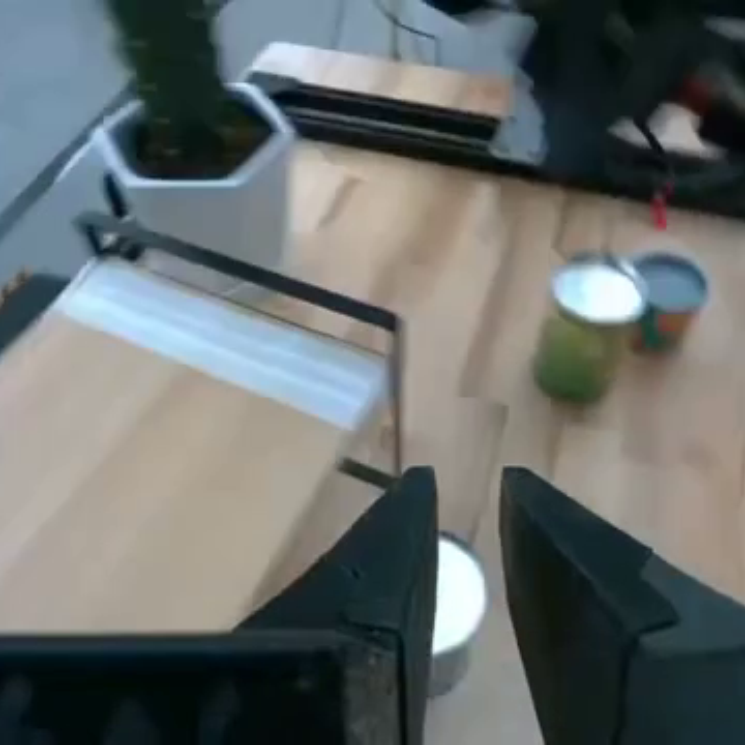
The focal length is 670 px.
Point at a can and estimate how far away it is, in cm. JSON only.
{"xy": [588, 330], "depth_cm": 45.7}
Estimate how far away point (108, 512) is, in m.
0.309
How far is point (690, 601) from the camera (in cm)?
6.4
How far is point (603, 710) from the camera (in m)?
0.064
